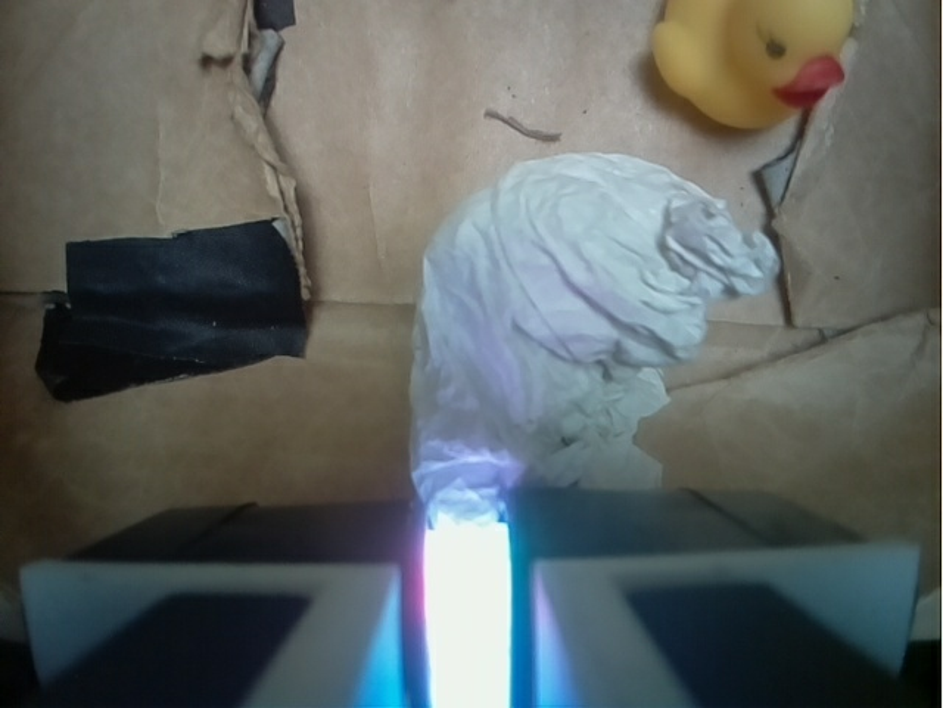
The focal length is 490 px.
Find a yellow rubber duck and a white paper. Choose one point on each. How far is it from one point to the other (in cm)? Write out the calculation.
Yellow rubber duck: at (755, 56), depth ≈ 6.9 cm
White paper: at (575, 316), depth ≈ 7.4 cm
Offset across the image ≈ 4.8 cm
Depth offset = 7.4 - 6.9 = 0.5 cm
Straight-line distance = sqrt(offset across the image^2 + depth offset^2) = sqrt(4.8^2 + 0.5^2) = 4.8 cm
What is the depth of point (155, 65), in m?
0.082
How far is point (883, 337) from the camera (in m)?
0.089
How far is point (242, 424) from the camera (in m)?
0.098
